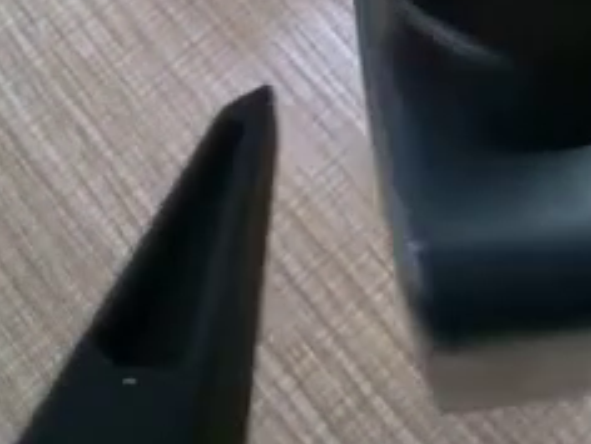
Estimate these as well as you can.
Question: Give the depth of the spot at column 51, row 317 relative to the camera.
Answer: Approximately 191 millimetres.

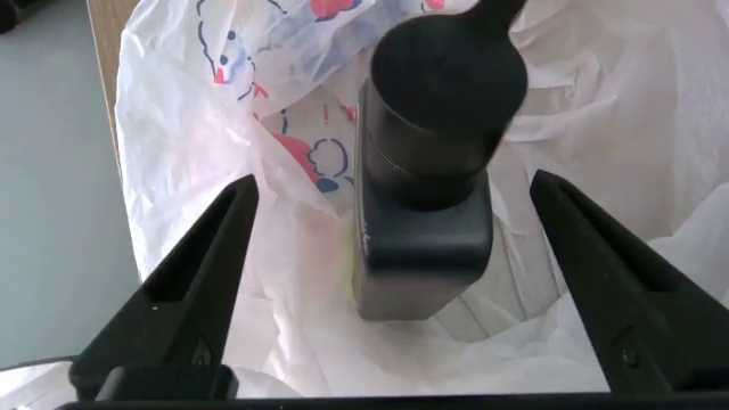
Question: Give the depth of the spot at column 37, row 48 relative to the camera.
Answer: Approximately 1115 millimetres.

